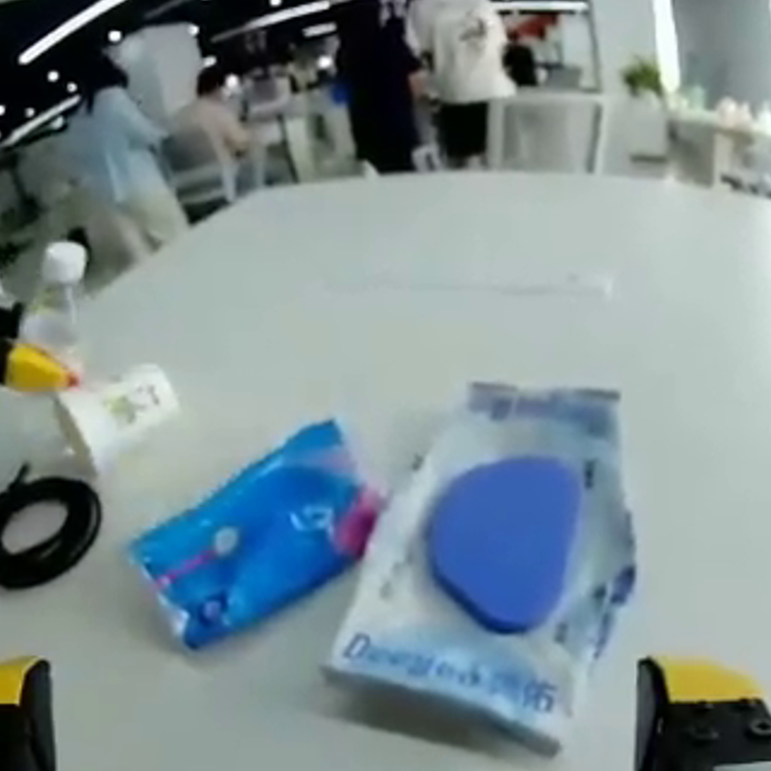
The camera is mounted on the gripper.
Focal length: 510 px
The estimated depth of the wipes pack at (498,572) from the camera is 22.0 cm.
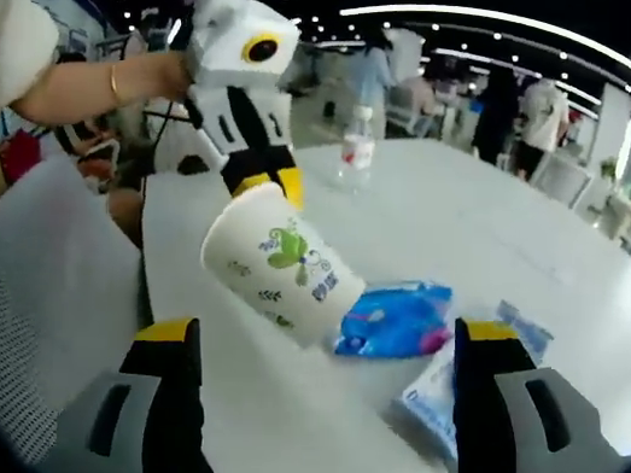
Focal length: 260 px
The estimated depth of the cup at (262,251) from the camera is 12.0 cm.
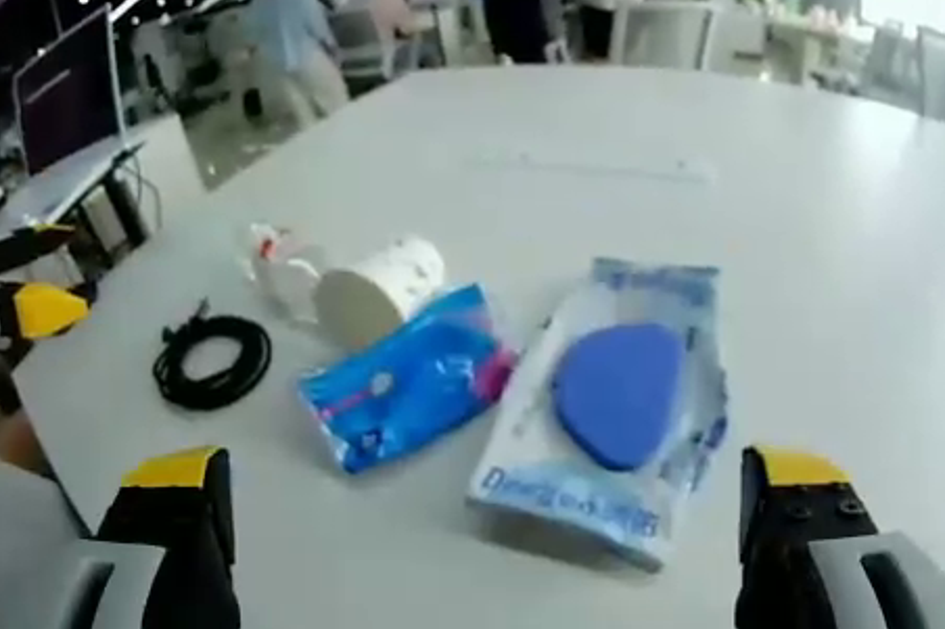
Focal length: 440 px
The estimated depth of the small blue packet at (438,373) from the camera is 25.9 cm.
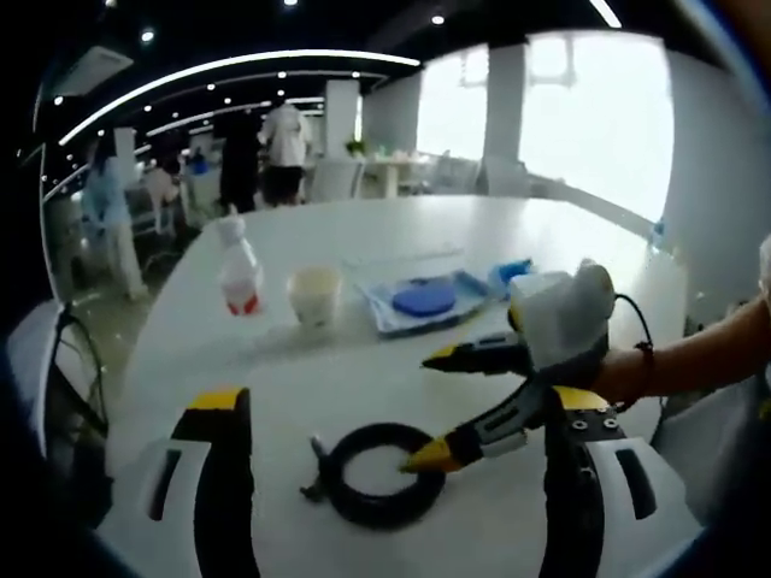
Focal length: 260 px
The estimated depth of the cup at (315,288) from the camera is 33.0 cm.
